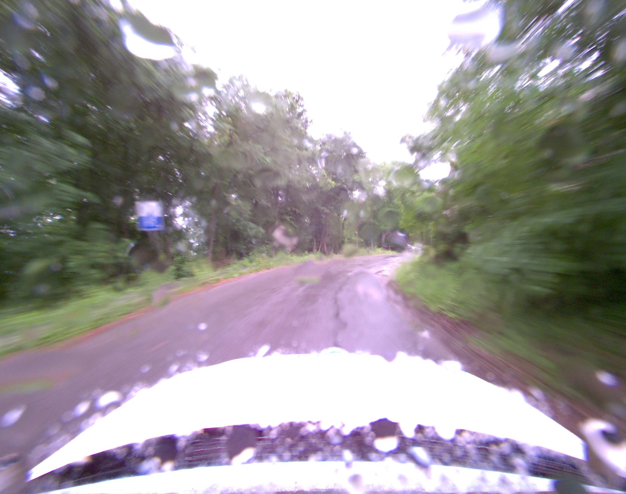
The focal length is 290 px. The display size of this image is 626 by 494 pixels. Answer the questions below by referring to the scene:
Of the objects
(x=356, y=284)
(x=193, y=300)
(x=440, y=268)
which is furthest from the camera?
(x=356, y=284)

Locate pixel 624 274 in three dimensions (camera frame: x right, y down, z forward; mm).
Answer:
(4521, 395, 4141)

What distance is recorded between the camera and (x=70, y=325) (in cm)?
530

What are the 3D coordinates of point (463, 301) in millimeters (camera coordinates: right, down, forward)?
(3148, 1115, 6002)

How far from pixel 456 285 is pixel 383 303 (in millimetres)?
1828

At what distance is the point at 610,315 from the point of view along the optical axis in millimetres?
3534

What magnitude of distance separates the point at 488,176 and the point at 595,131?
3.63 meters

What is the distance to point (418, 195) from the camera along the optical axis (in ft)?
36.0

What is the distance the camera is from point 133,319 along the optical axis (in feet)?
20.6

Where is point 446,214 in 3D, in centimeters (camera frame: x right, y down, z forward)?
(512, -121, 1096)

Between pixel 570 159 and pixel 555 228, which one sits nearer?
pixel 570 159

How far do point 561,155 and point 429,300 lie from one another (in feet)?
13.1

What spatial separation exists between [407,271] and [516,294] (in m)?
5.90

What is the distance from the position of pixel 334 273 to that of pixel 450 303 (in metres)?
9.64

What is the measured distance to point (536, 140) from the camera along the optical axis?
404 centimetres

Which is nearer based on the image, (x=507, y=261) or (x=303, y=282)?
(x=507, y=261)

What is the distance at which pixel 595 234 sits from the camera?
338 centimetres

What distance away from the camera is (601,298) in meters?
3.81

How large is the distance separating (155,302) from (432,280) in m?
7.26

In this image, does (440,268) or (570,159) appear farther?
(440,268)

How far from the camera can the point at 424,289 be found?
7.63 m

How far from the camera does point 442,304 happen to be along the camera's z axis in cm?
634

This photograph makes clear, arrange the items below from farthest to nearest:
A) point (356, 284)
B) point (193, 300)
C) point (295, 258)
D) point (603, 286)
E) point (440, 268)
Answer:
point (295, 258)
point (356, 284)
point (440, 268)
point (193, 300)
point (603, 286)
